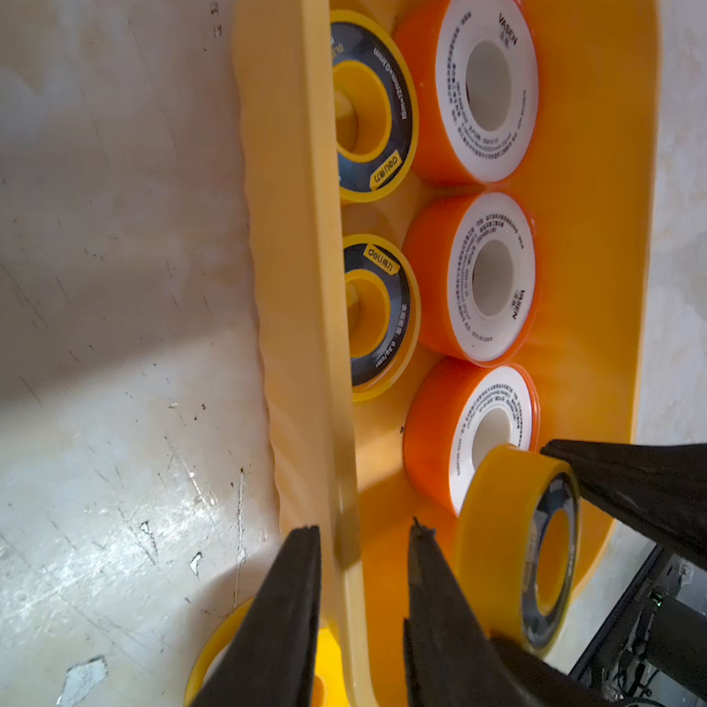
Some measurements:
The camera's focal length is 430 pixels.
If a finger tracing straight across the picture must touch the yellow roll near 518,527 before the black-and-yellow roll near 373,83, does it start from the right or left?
right
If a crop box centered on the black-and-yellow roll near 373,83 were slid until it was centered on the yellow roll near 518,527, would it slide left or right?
right
